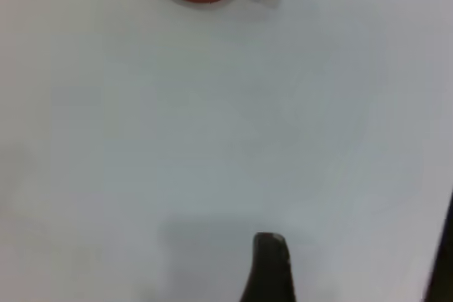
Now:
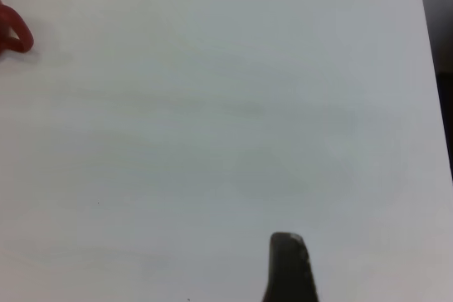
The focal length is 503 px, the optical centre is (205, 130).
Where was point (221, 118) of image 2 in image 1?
[211, 95]
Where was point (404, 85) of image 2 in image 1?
[434, 105]
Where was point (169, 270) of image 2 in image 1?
[108, 262]
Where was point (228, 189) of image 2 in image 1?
[195, 185]
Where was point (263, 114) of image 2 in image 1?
[260, 103]
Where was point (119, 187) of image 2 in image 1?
[73, 153]
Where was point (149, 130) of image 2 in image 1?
[124, 90]
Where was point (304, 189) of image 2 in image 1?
[279, 206]
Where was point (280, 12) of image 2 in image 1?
out of view
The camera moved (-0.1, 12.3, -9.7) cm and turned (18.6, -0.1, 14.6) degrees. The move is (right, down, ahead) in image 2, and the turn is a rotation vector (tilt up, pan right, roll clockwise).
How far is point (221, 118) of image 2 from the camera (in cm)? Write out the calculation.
In image 1: (211, 95)
Lens distortion: small
Corrected for the turn = (211, 95) rotated by (-18.6, 0.1, -14.6) degrees = (224, 259)
Parallax in y = 259 − 118 = 141 px
Pixels from centre = 259 − 130 = 129 px
Depth = (focal length × move down − pixels from centre × move ahead) ÷ parallax = (503 × 12.3 − 129 × (-9.7)) ÷ 141 = (6186.9 − (-1251.3)) ÷ 141 = 7438.2 ÷ 141 = 52.8 cm
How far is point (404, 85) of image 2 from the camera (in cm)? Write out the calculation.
In image 1: (434, 105)
Lens distortion: small
Corrected for the turn = (434, 105) rotated by (-18.6, 0.1, -14.6) degrees = (446, 210)
Parallax in y = 210 − 85 = 125 px
Pixels from centre = 210 − 130 = 80 px
Depth = (focal length × move down − pixels from centre × move ahead) ÷ parallax = (503 × 12.3 − 80 × (-9.7)) ÷ 125 = (6186.9 − (-776)) ÷ 125 = 6962.9 ÷ 125 = 55.7 cm
